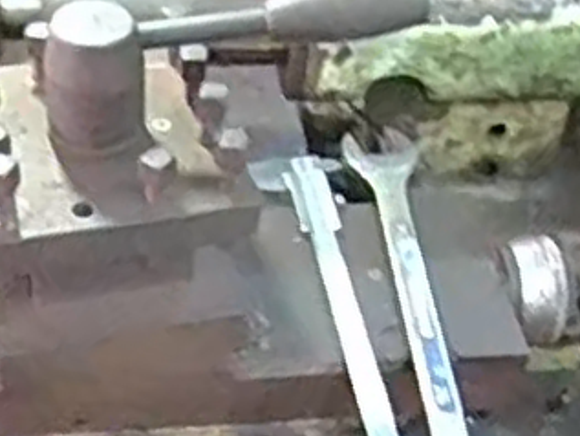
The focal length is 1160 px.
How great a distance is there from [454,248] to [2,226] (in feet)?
1.038

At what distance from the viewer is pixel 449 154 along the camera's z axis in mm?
870

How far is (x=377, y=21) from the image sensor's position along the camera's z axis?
0.573 meters

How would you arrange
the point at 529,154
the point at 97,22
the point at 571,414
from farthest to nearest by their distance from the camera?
the point at 529,154
the point at 571,414
the point at 97,22

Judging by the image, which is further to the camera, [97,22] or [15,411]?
[15,411]

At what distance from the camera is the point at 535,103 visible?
2.770ft

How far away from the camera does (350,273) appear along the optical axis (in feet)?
2.309

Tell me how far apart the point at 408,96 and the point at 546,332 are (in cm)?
21.5

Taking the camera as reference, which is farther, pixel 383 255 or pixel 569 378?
pixel 569 378

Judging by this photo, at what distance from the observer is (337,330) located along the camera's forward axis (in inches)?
26.41

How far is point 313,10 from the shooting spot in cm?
56.4

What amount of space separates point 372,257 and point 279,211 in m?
0.067

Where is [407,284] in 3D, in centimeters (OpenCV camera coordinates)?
(7.0, 4.0, 69.3)

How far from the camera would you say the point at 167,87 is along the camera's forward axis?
2.114ft

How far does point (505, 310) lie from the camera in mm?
690

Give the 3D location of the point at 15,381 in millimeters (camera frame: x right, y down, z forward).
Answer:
(-148, 88, 620)

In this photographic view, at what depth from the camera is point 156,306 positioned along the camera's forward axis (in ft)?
2.037

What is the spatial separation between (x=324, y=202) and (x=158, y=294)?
0.164 m

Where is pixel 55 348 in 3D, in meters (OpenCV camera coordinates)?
(-0.126, 0.070, 0.619)

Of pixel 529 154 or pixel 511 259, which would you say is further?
pixel 529 154

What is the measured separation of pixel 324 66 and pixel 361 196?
9.7 cm

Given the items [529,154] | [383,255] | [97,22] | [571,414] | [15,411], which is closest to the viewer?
[97,22]

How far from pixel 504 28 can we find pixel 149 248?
0.317 metres
